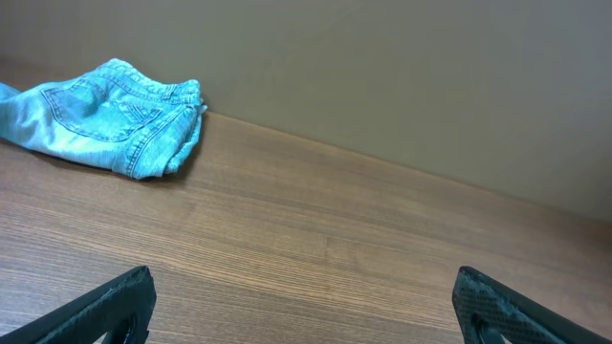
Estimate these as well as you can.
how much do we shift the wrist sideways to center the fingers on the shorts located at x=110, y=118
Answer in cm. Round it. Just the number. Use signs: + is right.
-27
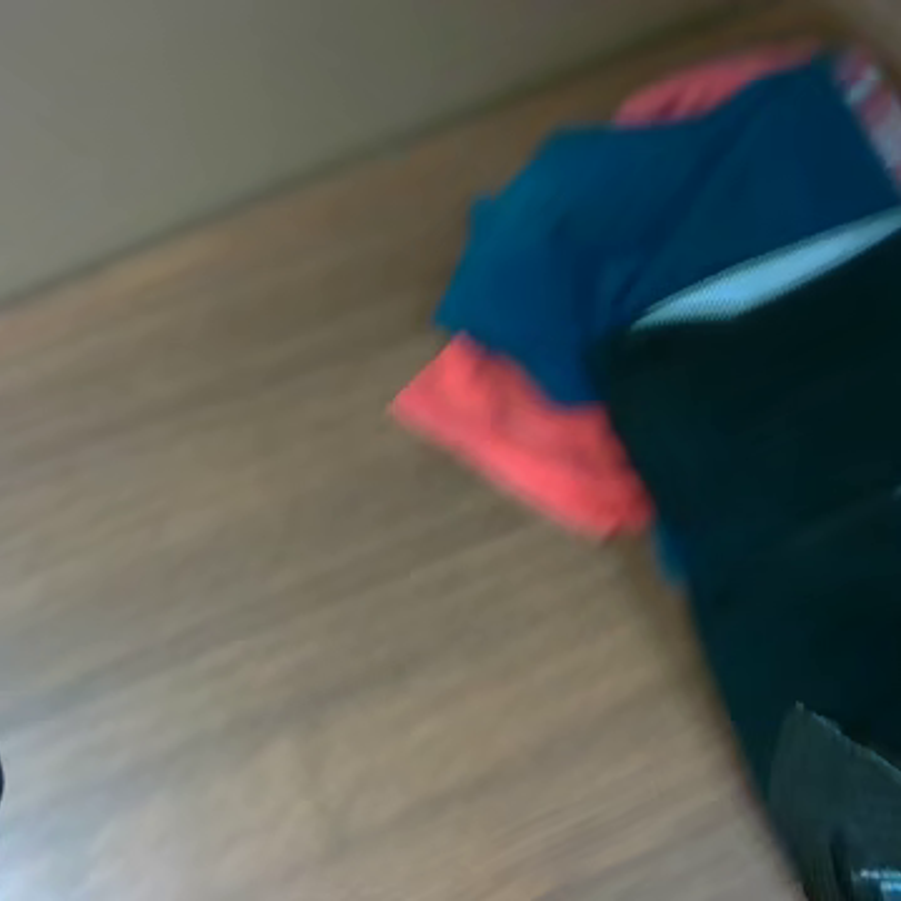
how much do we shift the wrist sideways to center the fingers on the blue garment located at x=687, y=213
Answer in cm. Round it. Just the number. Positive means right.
+13
